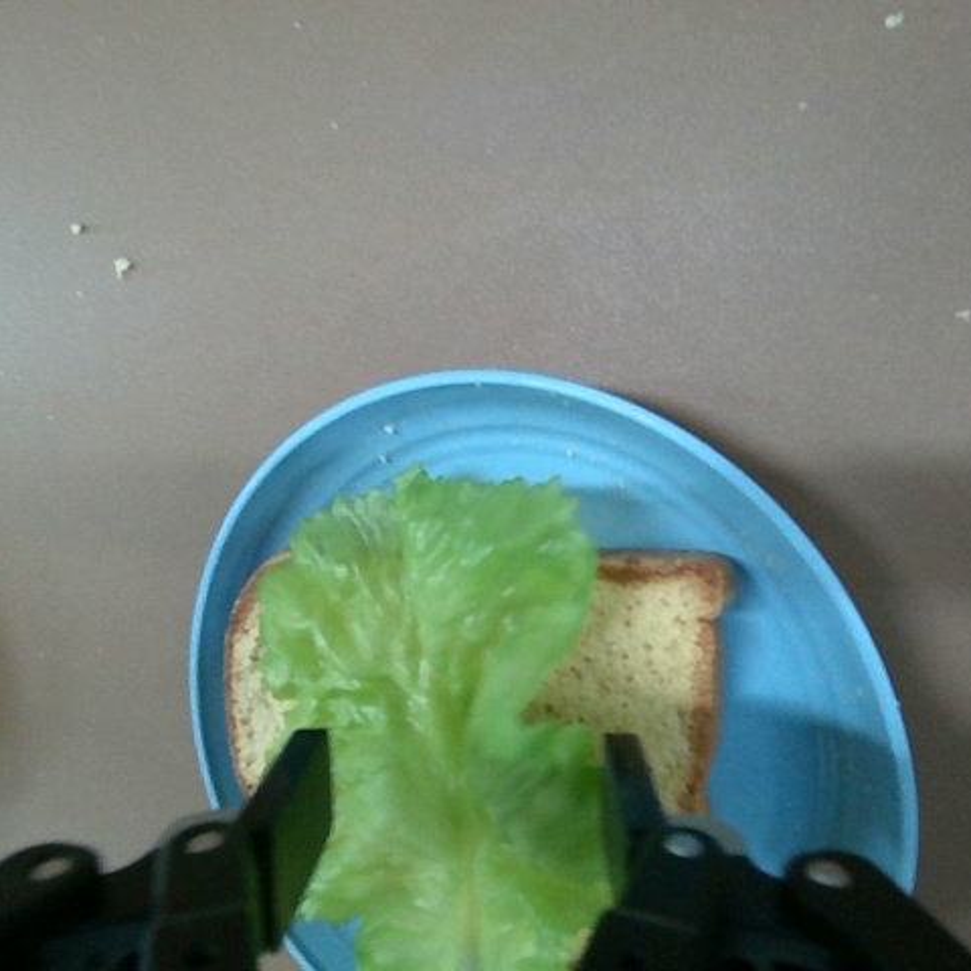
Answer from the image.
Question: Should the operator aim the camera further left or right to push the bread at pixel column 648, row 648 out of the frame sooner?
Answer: left

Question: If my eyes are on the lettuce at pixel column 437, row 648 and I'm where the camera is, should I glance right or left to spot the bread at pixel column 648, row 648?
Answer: right

